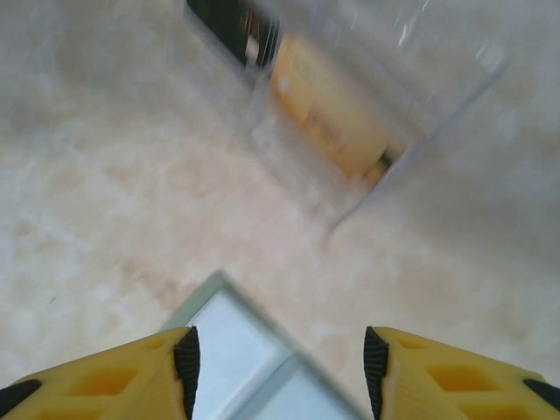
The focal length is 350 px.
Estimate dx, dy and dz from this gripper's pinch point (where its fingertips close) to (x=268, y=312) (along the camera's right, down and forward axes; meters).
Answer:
(-0.009, 0.033, 0.145)

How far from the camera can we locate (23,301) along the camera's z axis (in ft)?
0.853

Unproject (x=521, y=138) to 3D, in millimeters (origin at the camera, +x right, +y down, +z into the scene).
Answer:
(168, -52, 237)

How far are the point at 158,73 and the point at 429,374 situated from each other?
287 mm

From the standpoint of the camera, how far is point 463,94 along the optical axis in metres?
0.247

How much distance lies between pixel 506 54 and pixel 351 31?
0.114 m

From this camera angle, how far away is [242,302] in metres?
0.240

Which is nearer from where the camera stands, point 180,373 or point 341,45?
point 180,373

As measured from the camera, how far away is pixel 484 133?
0.789 ft

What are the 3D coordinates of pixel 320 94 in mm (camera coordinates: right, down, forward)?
(22, -66, 190)

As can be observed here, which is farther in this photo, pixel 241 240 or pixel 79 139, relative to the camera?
pixel 79 139

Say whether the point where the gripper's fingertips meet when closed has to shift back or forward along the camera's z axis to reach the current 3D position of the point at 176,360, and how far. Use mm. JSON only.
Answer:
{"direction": "back", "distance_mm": 17}

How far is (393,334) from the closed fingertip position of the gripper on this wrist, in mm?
29

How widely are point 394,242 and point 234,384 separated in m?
0.143

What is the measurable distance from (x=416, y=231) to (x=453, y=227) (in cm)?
2.5

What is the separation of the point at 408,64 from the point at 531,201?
0.426 ft

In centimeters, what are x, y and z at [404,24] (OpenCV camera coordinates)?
(9.5, -14.5, 26.1)

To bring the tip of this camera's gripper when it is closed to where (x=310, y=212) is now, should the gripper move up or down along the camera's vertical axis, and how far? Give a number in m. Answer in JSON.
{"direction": "up", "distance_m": 0.036}

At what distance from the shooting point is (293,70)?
19.6 cm

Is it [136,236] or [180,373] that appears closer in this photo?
[180,373]

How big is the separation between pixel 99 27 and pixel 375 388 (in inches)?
13.49

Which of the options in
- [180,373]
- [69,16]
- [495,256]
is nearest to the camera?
[180,373]

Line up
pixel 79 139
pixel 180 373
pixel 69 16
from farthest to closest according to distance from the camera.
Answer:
pixel 69 16, pixel 79 139, pixel 180 373

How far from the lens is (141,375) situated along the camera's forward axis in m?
0.066

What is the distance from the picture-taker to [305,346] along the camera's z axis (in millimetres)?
231

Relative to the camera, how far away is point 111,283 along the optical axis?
0.254 metres

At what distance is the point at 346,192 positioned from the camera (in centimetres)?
24.5
